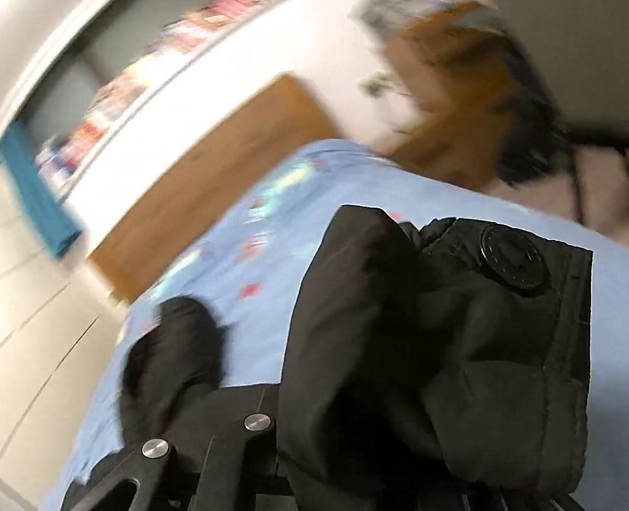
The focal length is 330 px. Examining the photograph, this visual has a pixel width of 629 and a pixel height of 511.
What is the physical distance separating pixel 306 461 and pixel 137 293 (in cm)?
202.4

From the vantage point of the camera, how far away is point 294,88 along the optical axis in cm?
149.9

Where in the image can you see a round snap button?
[514, 256]

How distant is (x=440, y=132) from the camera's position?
1296mm

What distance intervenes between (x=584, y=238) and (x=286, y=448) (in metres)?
0.359

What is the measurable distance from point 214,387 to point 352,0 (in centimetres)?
186.2

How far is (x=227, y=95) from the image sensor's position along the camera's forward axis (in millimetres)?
1513

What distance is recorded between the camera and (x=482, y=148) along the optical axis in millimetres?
1315

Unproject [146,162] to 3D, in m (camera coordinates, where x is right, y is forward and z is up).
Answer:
(-0.911, 1.579, 0.511)

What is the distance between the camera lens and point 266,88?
4.890 feet

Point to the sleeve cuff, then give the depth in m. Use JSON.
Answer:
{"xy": [456, 336], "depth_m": 0.064}

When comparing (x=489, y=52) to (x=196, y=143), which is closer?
(x=489, y=52)

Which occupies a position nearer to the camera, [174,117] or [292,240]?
[292,240]

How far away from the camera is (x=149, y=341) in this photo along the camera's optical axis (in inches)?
24.87

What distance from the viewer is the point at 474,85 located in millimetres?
1221

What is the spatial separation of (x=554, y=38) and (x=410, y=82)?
44.47 inches

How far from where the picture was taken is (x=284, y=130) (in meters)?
1.564

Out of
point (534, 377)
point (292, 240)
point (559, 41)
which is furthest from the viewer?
point (292, 240)

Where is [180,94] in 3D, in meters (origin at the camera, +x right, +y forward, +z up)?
(-0.701, 1.482, 0.844)
